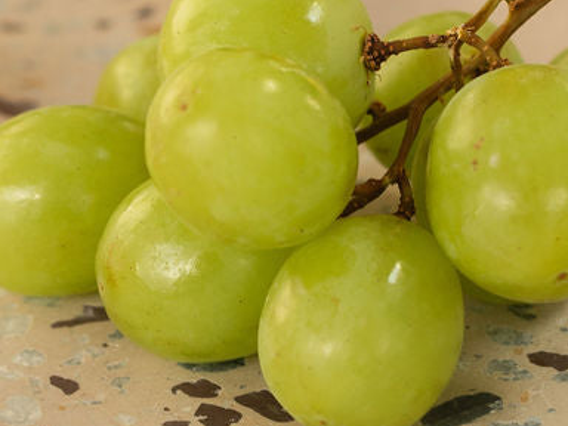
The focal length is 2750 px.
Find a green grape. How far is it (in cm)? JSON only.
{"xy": [531, 182], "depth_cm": 31.2}
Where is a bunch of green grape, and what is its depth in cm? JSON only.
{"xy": [295, 207], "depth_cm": 31.2}
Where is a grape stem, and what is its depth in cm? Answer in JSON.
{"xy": [485, 43], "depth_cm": 32.5}
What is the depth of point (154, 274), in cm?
33.0
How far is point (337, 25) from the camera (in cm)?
32.9
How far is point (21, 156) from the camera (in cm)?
34.4
